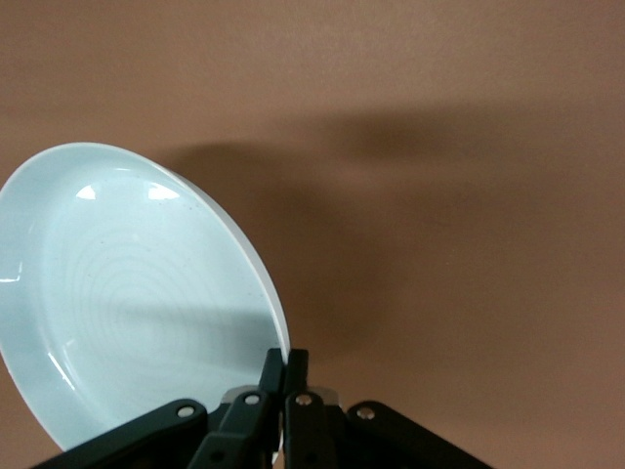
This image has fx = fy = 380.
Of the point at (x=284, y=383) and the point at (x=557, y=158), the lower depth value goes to the point at (x=284, y=383).
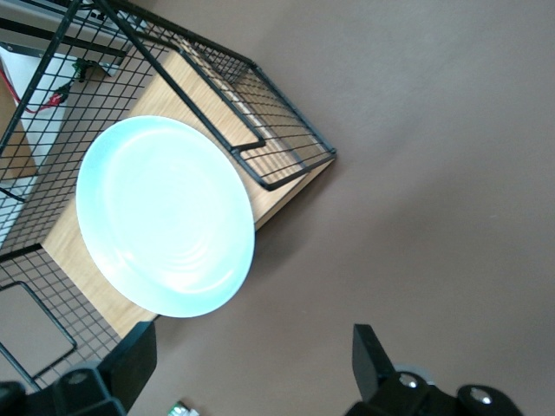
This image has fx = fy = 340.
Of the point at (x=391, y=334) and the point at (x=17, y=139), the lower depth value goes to the point at (x=391, y=334).
